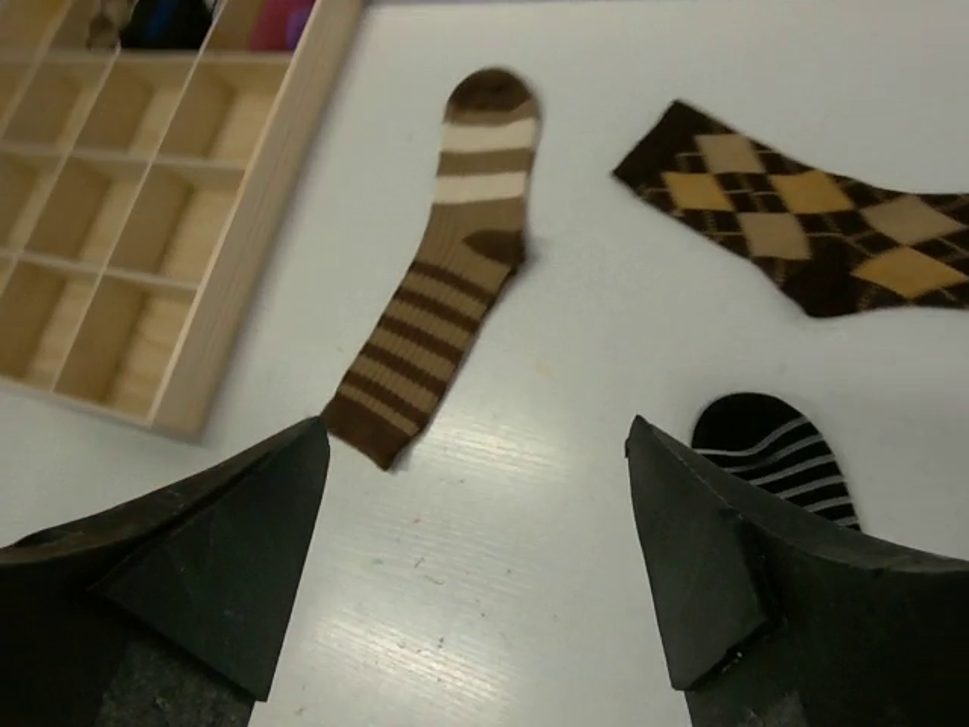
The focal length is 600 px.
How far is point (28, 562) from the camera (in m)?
0.06
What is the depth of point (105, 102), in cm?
58.1
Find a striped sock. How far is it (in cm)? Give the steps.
Position in the image: (391, 390)
Endpoints: (373, 459), (524, 86)
Apparent size = √((524 - 373)² + (459 - 86)²) = 402 px
Actual size ≈ 31.9 cm
Distance = focal length · actual size / apparent size = 600 · 31.9 / 402 = 47.6 cm
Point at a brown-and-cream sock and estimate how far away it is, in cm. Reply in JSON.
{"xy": [850, 246], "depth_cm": 37.7}
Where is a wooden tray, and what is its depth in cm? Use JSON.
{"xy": [149, 165], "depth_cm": 51.9}
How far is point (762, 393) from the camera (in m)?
0.36
